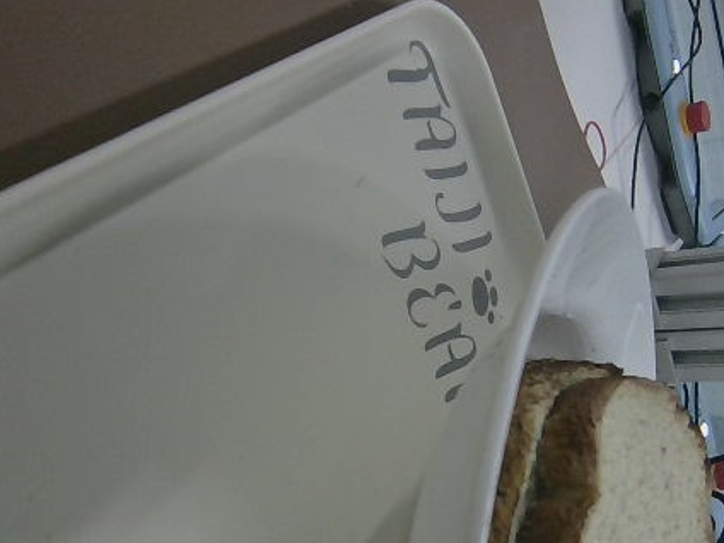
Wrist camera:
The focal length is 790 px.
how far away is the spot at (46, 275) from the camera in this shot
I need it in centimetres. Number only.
17.4
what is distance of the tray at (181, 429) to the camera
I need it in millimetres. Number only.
197
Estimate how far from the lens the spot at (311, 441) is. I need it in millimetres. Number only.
232
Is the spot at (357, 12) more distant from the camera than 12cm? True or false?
true
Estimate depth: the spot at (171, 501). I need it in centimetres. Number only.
19.3
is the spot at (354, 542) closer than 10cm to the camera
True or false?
false
